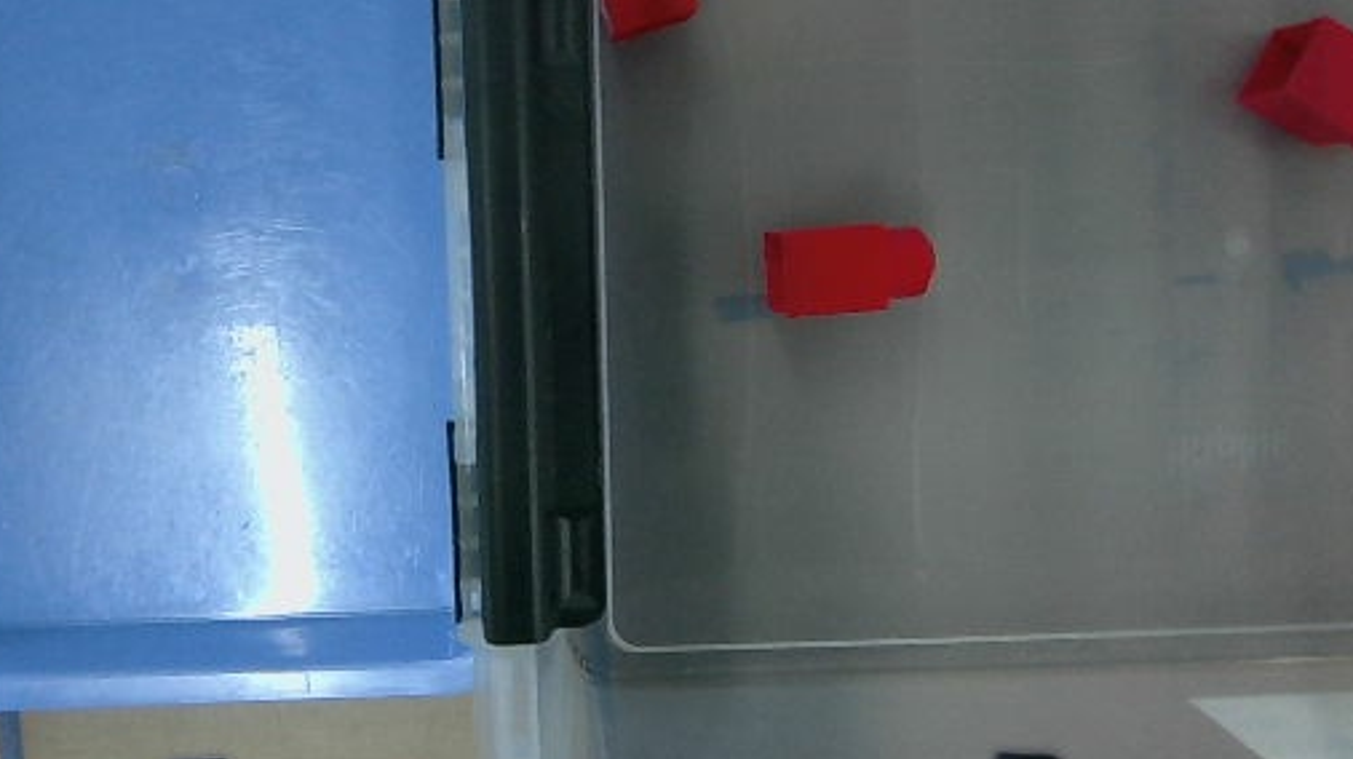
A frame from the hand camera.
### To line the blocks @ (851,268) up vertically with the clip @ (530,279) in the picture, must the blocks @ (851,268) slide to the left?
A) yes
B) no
A)

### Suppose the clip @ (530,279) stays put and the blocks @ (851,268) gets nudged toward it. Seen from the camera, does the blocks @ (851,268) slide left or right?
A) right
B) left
B)

